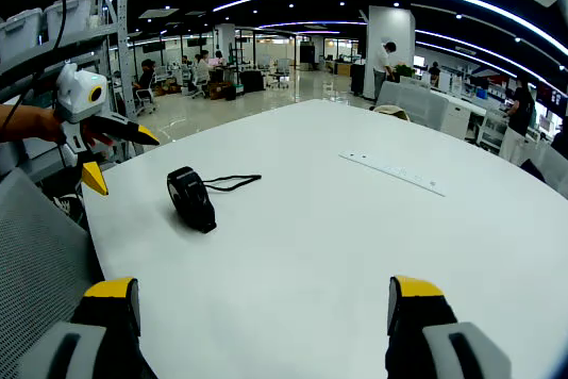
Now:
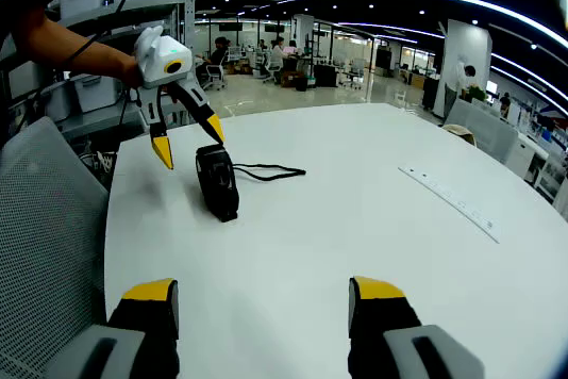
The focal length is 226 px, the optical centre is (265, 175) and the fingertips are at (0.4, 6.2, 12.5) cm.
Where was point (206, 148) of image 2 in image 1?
[176, 172]
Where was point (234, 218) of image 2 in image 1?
[214, 228]
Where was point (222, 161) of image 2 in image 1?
[194, 180]
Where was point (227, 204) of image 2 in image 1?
[205, 217]
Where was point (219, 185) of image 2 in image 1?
[196, 202]
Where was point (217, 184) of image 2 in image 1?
[193, 202]
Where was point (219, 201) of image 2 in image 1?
[197, 216]
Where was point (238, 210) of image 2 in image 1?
[215, 220]
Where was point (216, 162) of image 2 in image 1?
[189, 182]
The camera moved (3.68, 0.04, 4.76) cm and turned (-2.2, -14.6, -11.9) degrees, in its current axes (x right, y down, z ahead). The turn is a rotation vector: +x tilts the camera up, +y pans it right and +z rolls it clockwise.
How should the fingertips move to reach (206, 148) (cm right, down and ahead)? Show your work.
Match in image 1: (176, 172)
Lens distortion: too large to triangulate
Estimated depth ≈ 30.9 cm
Right of the camera ≈ -8.3 cm
Down from the camera ≈ -3.8 cm
Offset = (right, down, depth) − fingertips = (-8.3, -3.8, 30.9) − (0.4, 6.2, 12.5) = (-8.7, -10.0, 18.4) cm
Between the fingers? no
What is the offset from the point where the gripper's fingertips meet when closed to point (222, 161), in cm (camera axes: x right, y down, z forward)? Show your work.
Match in image 1: (194, 180)
Lens distortion: too large to triangulate
Estimated depth ≈ 29.4 cm
Right of the camera = (x − centre x) × depth / focal length = (222 − 265) × 29.4 / 226 = -5.6 cm
Down from the camera = (y − centre y) × depth / focal length = (161 − 175) × 29.4 / 226 = -1.8 cm
Offset = (right, down, depth) − fingertips = (-5.6, -1.8, 29.4) − (0.4, 6.2, 12.5) = (-6.0, -8.0, 16.9) cm
Between the fingers? no
